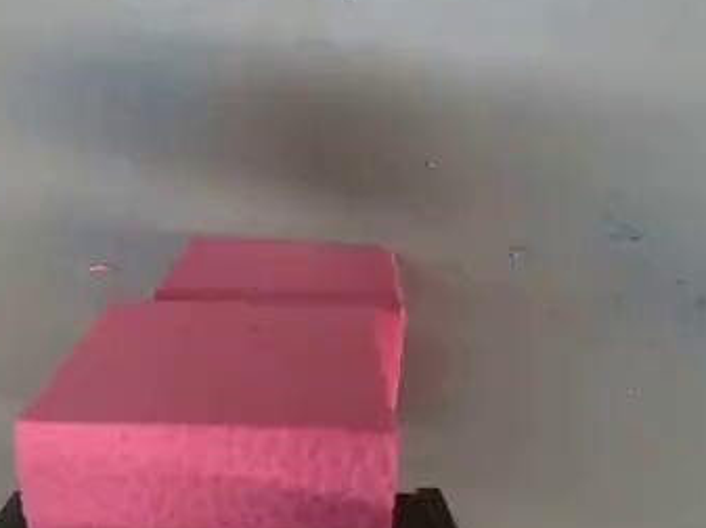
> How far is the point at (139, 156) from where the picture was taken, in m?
0.242
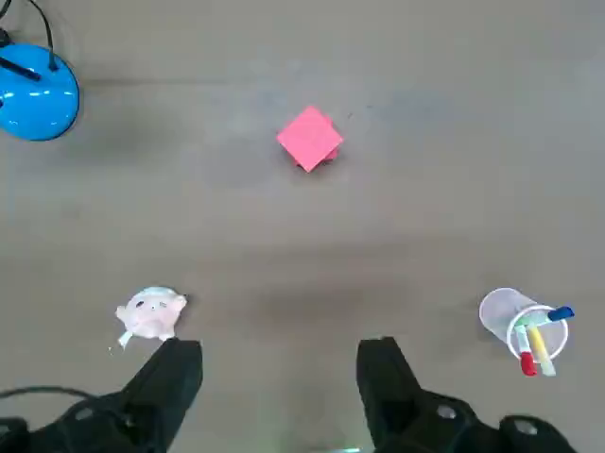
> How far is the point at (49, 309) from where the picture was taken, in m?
0.612
